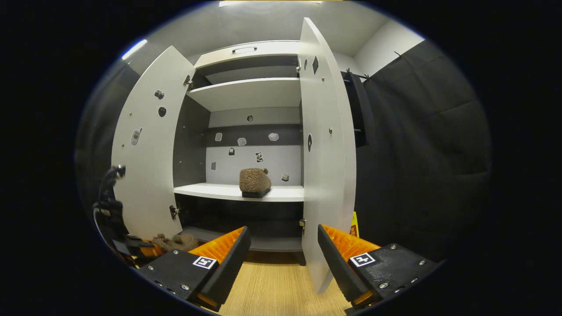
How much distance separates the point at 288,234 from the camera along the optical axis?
1.477 ft

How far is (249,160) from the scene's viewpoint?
2.371 feet

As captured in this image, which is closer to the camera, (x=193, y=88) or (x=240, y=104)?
(x=193, y=88)

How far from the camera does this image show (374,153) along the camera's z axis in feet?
2.762

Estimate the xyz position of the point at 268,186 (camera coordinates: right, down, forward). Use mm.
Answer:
(-47, 99, 483)

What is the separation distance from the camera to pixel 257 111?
729mm

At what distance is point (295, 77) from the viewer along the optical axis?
0.617 m

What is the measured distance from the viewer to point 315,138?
0.271 metres

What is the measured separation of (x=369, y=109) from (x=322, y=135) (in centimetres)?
98.9

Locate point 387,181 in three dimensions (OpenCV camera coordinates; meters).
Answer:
(0.731, 0.156, 0.766)

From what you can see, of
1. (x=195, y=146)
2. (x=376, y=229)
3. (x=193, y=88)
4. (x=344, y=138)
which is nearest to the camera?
(x=344, y=138)

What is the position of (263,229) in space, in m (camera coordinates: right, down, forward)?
(-0.074, 0.309, 0.495)

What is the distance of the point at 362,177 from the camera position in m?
0.831

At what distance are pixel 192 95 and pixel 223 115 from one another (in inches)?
10.69

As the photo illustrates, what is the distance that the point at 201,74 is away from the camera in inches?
18.93

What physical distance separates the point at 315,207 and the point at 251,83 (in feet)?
1.692

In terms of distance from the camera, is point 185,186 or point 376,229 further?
point 376,229

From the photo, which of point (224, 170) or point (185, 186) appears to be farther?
point (224, 170)

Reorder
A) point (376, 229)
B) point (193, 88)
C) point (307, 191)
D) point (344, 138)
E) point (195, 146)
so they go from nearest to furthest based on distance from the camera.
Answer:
point (344, 138) → point (307, 191) → point (193, 88) → point (195, 146) → point (376, 229)

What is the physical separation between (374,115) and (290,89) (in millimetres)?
785

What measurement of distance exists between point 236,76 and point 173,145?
0.496m

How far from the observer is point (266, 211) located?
64.5 centimetres

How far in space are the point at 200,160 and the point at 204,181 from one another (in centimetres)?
13.4
